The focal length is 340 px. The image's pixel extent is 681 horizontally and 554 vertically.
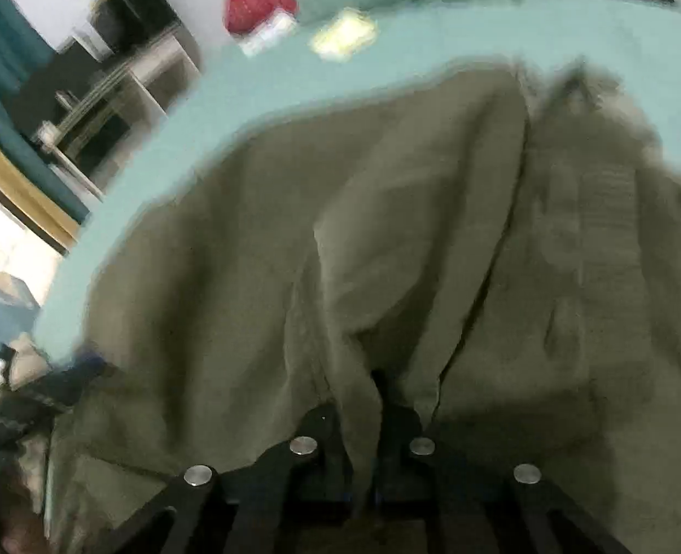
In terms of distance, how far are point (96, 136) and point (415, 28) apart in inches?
63.79

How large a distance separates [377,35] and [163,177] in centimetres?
40.0

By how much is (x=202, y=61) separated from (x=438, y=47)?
161.7cm

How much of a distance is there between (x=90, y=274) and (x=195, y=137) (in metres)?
0.271

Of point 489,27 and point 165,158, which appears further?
point 165,158

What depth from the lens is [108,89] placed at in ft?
3.495

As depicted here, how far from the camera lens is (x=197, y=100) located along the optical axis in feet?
2.182

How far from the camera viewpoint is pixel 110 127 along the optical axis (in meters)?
1.343

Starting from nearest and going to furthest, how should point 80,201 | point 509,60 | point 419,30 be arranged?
point 509,60 < point 419,30 < point 80,201

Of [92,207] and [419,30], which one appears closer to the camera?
[419,30]

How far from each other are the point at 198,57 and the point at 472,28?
159.1cm

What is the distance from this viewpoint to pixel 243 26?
33.29 inches

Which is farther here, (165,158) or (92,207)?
(92,207)

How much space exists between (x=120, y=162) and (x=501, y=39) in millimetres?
1516

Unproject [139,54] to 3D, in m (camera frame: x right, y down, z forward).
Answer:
(-0.894, -0.985, 1.047)

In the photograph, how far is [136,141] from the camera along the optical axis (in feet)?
4.544

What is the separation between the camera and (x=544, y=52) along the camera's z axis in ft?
0.839

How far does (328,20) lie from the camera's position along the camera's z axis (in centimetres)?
64.7

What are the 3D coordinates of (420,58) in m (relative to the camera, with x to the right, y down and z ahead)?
(0.089, -0.260, 0.331)

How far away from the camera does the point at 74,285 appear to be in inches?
16.55

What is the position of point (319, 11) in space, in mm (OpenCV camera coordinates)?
(-62, -660, 646)

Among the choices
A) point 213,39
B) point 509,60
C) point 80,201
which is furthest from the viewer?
point 213,39

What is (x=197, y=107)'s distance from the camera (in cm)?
61.3
